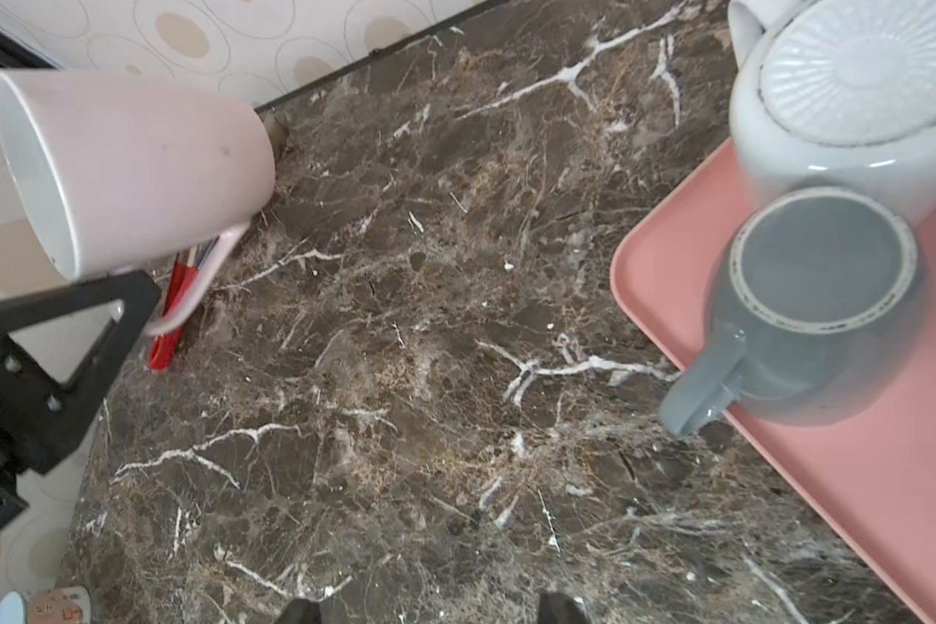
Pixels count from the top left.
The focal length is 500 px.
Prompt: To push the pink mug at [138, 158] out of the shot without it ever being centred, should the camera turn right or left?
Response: right

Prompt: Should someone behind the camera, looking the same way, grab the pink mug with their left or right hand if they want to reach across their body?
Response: right

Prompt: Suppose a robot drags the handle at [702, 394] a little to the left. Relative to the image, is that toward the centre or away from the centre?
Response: toward the centre

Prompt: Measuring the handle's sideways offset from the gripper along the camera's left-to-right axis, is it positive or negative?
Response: positive

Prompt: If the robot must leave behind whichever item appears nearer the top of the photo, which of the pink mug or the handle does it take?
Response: the handle

